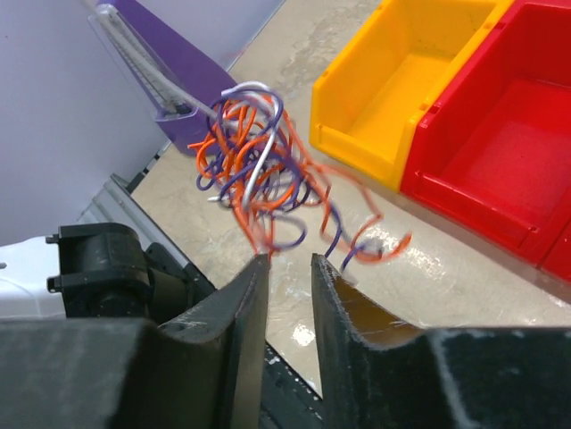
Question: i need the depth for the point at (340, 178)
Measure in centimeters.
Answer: 38.5 cm

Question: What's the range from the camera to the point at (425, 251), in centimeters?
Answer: 31.3 cm

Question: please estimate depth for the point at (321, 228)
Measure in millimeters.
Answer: 369 mm

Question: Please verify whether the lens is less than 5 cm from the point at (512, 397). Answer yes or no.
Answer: yes

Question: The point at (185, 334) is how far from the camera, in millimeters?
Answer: 67 mm

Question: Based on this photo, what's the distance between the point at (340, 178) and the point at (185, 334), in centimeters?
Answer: 33.3 cm

